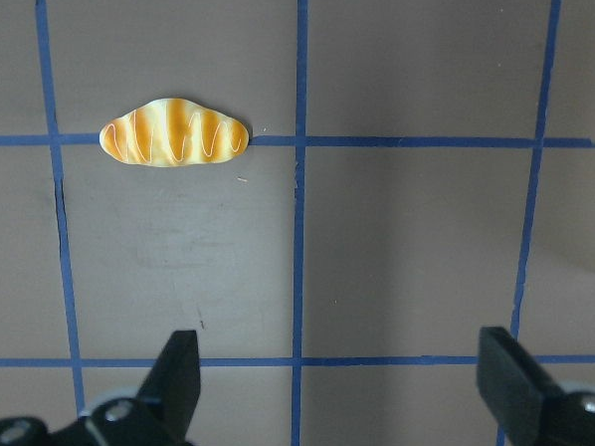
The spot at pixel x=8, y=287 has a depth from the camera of 487 millimetres.
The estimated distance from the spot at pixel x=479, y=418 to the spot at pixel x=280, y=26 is 479 millimetres.
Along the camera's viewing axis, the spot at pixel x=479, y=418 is 534 millimetres out.
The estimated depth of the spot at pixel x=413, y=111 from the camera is 455 millimetres.
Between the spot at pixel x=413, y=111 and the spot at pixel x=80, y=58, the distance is 321 millimetres.
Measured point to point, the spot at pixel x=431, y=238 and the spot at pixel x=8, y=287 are 444 millimetres apart.
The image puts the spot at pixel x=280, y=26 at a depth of 436 millimetres.
